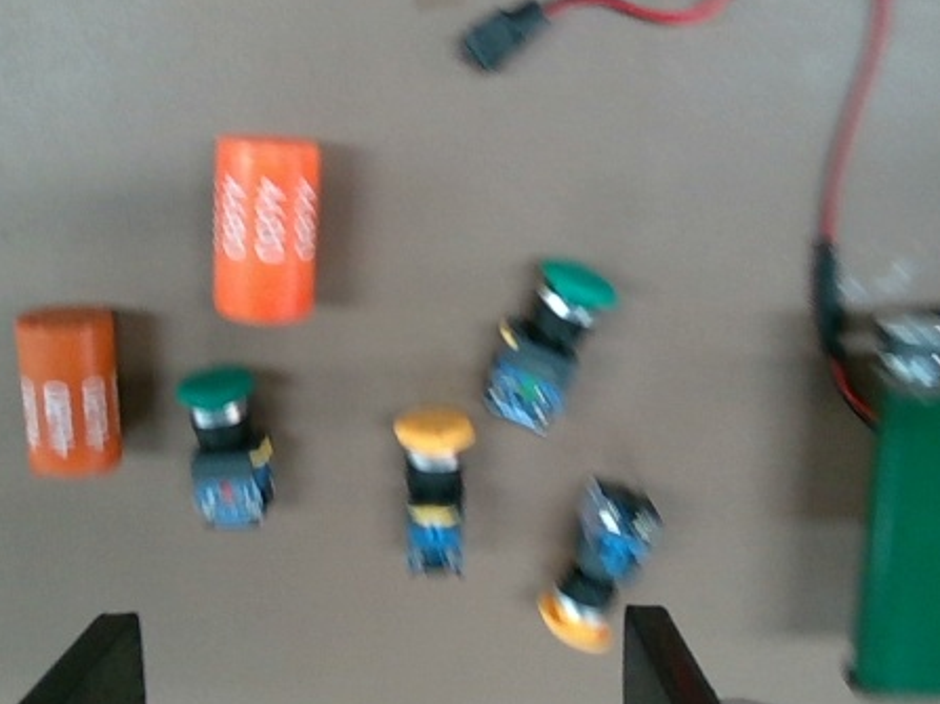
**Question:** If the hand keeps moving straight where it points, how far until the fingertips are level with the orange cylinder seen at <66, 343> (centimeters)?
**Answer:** Still 23cm.

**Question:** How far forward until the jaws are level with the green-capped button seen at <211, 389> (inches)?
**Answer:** Still 10in.

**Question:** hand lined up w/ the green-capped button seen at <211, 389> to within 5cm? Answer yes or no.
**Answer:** No

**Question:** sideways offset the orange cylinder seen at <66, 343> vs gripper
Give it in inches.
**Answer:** Roughly 7in left.

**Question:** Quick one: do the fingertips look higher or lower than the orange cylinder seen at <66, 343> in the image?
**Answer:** In the image, the fingertips appear lower than the orange cylinder seen at <66, 343>.

